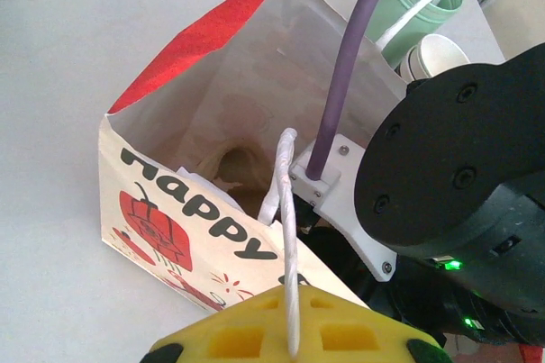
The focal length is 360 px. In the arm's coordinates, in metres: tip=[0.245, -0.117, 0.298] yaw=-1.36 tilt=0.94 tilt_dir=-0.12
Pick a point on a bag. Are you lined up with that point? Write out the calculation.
Bag: at (153, 181)
Where the gripper would land if lowered straight down: (171, 324)
Error right in the picture ≈ -0.039 m
Error up in the picture ≈ 0.053 m
Picture right, in the arm's axes = (cos(yaw), sin(yaw)) = (cos(-1.36), sin(-1.36)) = (0.209, -0.978)
Picture up, in the arm's axes = (-sin(yaw), cos(yaw)) = (0.978, 0.209)
Move = error right × picture right + error up × picture up = -0.039 × (0.209, -0.978) + 0.053 × (0.978, 0.209) = (0.044, 0.049) m
Target = tip + move = (0.245, -0.117) + (0.044, 0.049) = (0.289, -0.068) m
Distance to move = √(0.044² + 0.049²) = 0.066 m
Lined up (within 0.02 m)? 0.066 ≥ 0.02, so no
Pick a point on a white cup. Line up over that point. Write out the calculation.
White cup: at (435, 55)
Where the gripper would land if lowered straight down: (171, 324)
Error right in the picture ≈ 0.257 m
Error up in the picture ≈ 0.301 m
Picture right, in the arm's axes = (cos(yaw), sin(yaw)) = (cos(-1.36), sin(-1.36)) = (0.209, -0.978)
Picture up, in the arm's axes = (-sin(yaw), cos(yaw)) = (0.978, 0.209)
Move = error right × picture right + error up × picture up = 0.257 × (0.209, -0.978) + 0.301 × (0.978, 0.209) = (0.348, -0.188) m
Target = tip + move = (0.245, -0.117) + (0.348, -0.188) = (0.593, -0.305) m
Distance to move = √(0.348² + (-0.188)²) = 0.396 m
Already lined up (within 0.02 m)? 0.396 ≥ 0.02, so no
